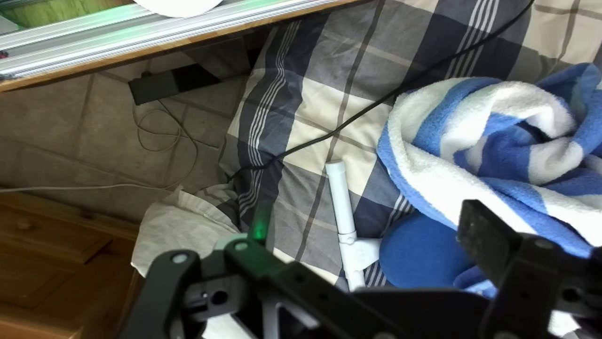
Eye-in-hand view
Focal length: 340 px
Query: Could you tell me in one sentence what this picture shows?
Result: A black gripper is held over a checkered cloth with a striped blue and white towel, a white T-shaped bar and a dark cord on it, beside a tiled floor and wooden furniture.
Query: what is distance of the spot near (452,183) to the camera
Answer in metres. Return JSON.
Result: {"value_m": 0.443}
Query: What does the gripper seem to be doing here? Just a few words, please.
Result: Reaching toward items on checkered fabric
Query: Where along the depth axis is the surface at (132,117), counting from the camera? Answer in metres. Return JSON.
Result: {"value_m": 1.193}
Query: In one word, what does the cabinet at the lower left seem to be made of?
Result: Wood
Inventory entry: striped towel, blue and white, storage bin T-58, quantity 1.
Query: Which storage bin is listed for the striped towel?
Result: The striped towel is listed under storage bin T-58.
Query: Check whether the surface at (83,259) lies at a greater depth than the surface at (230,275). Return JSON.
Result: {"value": true}
